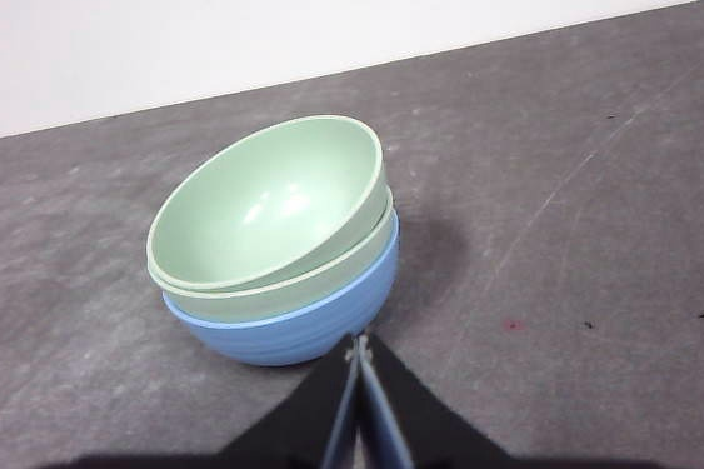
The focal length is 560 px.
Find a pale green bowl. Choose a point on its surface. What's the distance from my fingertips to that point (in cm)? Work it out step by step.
Where the fingertips would meet: pixel (359, 347), depth ≈ 13.4 cm
Pale green bowl: pixel (279, 203), depth ≈ 36.0 cm
Forward = object depth - fingertip depth = 36.0 - 13.4 = 22.6 cm
Right of the fingertips ≈ -5.1 cm
Down from the fingertips ≈ -4.8 cm
Total distance = √(forward² + right² + down²) = √(22.6² + (-5.1)² + (-4.8)²) = 23.7 cm
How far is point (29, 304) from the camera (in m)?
0.441
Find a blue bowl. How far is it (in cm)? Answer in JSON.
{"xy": [295, 337], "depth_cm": 27.2}
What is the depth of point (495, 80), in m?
0.596
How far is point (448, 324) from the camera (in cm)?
31.1
